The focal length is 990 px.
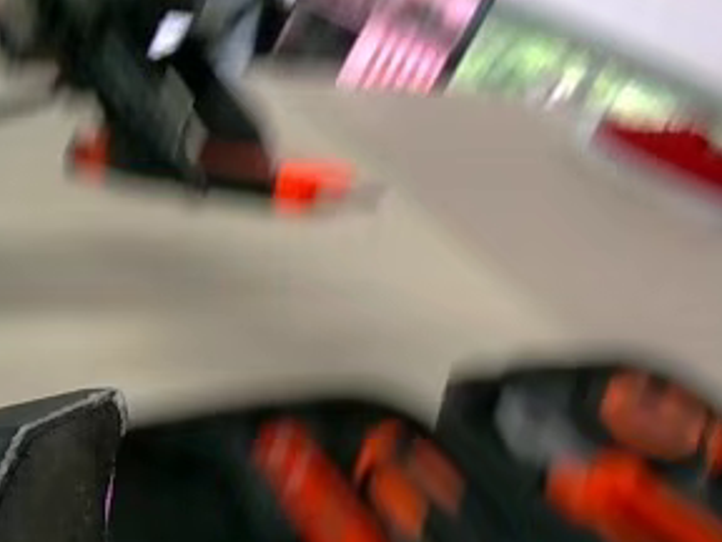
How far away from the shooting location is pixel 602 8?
3.530 feet

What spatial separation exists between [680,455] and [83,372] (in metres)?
0.24

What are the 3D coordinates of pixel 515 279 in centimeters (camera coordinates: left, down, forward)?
(-9.2, 0.6, 59.1)

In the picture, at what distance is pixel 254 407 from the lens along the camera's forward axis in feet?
1.16

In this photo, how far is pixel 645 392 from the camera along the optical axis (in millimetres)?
429

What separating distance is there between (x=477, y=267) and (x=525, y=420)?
20.8 cm

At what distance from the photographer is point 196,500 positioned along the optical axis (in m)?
0.32

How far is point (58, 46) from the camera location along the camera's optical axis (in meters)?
0.36

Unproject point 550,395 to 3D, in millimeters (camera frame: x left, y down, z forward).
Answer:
(-80, 53, 417)

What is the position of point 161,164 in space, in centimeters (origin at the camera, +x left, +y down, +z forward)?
(7.2, -3.8, 36.4)

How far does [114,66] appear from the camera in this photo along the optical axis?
1.167 ft

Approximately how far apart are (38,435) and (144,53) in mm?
302

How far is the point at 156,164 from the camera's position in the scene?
1.198 feet

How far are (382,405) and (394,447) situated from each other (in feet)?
0.07

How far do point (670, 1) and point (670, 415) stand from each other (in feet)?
2.29

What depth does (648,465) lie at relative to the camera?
1.258 ft

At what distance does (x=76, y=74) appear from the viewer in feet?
1.19

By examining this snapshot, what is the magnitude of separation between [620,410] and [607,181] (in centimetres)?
44.5
